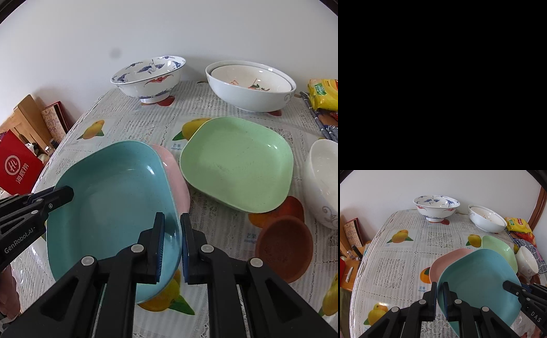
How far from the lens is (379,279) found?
16.3 cm

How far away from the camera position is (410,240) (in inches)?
9.95

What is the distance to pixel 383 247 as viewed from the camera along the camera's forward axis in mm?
224

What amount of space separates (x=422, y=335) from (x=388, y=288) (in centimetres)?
12.1

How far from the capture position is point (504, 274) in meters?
0.14

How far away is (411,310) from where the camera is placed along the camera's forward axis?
0.198 ft

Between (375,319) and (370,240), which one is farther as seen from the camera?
(370,240)

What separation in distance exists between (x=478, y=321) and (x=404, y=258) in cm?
20.4

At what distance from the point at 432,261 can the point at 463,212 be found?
1.185ft

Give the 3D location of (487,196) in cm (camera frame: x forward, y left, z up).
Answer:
(36.8, -24.2, 32.1)

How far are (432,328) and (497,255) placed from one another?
0.603ft

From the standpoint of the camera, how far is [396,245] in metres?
0.23

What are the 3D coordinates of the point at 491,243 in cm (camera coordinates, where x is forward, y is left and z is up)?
(28.6, -17.3, 4.3)

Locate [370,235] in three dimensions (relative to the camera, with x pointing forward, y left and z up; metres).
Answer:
(0.459, 0.502, 0.146)

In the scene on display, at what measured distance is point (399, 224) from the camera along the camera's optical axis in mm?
306

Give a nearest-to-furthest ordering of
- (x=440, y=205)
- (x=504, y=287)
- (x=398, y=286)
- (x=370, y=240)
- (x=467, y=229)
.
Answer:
(x=504, y=287) < (x=398, y=286) < (x=467, y=229) < (x=440, y=205) < (x=370, y=240)

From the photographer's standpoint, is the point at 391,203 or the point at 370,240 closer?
the point at 391,203

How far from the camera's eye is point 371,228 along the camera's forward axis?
0.43 m

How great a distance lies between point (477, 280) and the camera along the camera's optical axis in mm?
145

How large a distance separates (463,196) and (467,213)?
0.346 ft

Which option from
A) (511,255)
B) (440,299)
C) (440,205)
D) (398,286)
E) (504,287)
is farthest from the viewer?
(440,205)

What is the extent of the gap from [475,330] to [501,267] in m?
0.14
